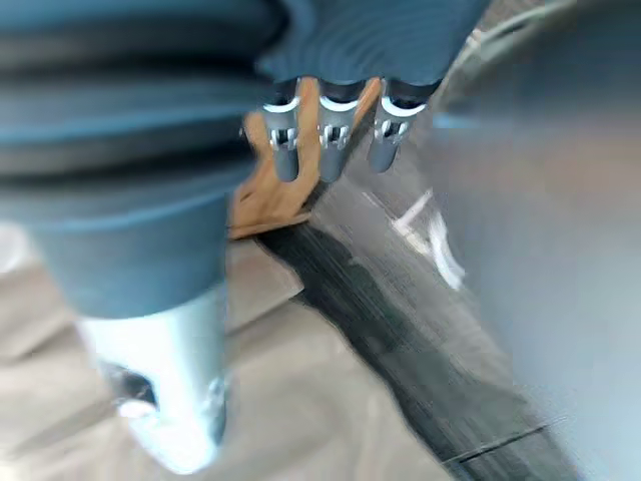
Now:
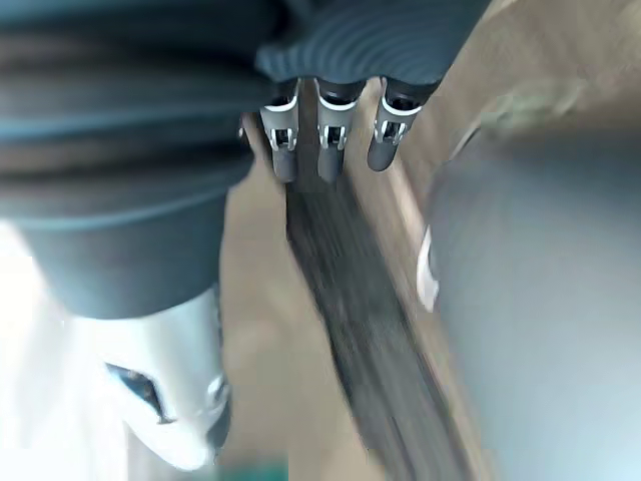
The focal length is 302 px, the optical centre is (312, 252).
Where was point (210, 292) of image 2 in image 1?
on the gripper
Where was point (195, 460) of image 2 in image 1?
on the gripper
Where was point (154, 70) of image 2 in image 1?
on the gripper
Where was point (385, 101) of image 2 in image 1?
on the gripper
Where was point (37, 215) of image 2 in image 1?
on the gripper
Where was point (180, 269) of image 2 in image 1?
on the gripper
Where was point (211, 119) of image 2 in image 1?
on the gripper
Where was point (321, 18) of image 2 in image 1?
on the gripper
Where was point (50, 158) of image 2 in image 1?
on the gripper
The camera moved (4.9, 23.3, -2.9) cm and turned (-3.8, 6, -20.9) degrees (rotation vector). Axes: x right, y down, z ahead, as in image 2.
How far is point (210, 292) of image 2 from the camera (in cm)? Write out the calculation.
Same point in image 1: it moves with the camera, so can't triangulate
Depth ≈ 6.6 cm
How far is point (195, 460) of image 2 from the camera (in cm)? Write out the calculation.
Same point in image 1: it moves with the camera, so can't triangulate
Depth ≈ 7.7 cm
